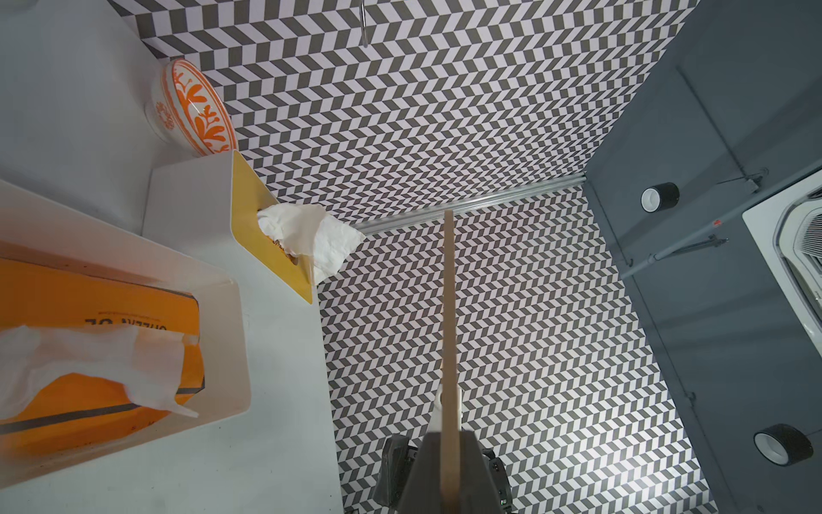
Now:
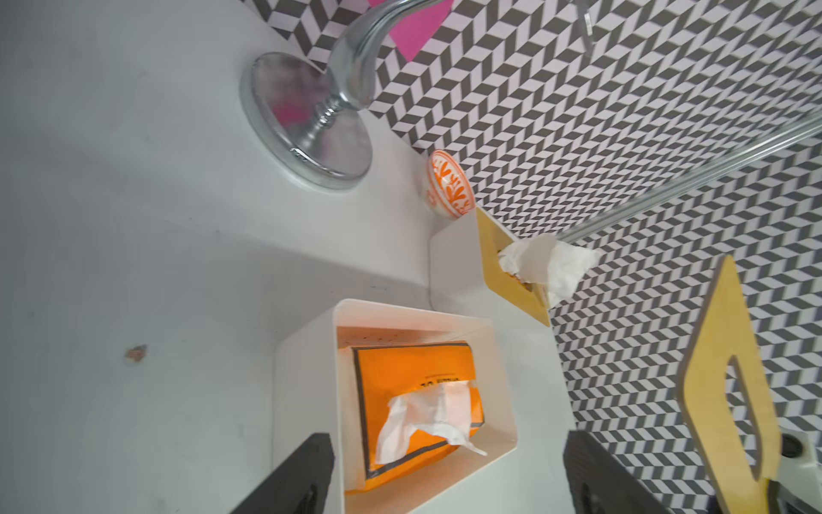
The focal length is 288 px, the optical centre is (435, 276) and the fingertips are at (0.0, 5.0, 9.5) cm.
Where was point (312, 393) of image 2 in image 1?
out of view
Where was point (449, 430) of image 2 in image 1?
[131, 383]
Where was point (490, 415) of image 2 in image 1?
[214, 381]
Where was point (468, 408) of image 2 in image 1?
[178, 367]
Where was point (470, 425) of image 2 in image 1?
[179, 388]
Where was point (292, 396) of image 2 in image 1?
out of view
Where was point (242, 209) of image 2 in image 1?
out of view
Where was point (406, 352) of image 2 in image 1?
[75, 278]
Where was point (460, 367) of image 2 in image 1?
[172, 316]
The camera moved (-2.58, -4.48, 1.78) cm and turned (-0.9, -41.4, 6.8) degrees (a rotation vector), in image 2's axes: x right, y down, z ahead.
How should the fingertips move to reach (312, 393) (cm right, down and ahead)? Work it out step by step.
Same point in image 1: out of view, so can't triangulate
Depth by eye ≈ 19.3 cm
Right of the camera ≈ -8.4 cm
Down from the camera ≈ 7.4 cm
From the fingertips = (right, down, depth) - fingertips = (-8.4, 7.4, 19.3) - (0.0, 5.0, 9.5) = (-8.4, 2.4, 9.8) cm
Between the fingers? no
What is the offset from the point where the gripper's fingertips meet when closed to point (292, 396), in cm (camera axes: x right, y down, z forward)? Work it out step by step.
Same point in image 1: out of view, so can't triangulate
Depth by eye ≈ 21.0 cm
Right of the camera ≈ -10.6 cm
Down from the camera ≈ 8.3 cm
From the fingertips = (right, down, depth) - fingertips = (-10.6, 8.3, 21.0) - (0.0, 5.0, 9.5) = (-10.6, 3.3, 11.5) cm
Between the fingers? no
